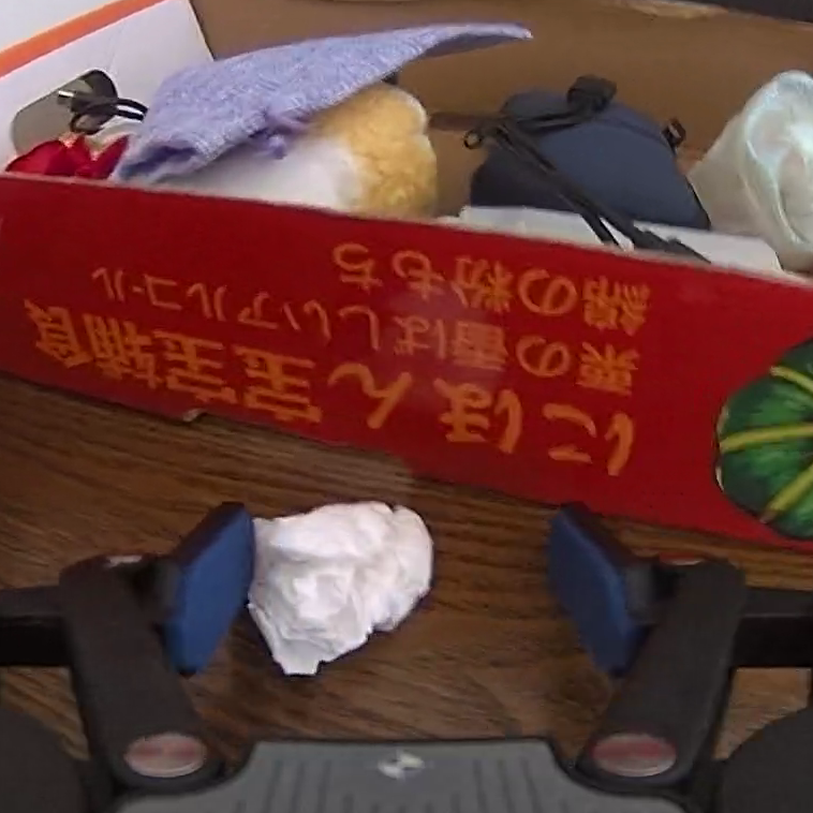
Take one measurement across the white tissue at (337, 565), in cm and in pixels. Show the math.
Actual size ~ 2.8 cm
Edges: (325, 506), (355, 648)
Apparent size = sqrt((355 - 325)**2 + (648 - 506)**2) = 145 px
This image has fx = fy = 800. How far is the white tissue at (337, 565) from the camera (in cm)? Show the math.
Depth = focal length * actual size / apparent size = 800 * 2.8 / 145 = 15.4 cm
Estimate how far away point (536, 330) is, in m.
0.15
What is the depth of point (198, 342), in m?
0.18
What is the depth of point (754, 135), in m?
0.23
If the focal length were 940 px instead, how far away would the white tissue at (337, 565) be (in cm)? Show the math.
Depth = focal length * actual size / apparent size = 940 * 2.8 / 145 = 18.2 cm
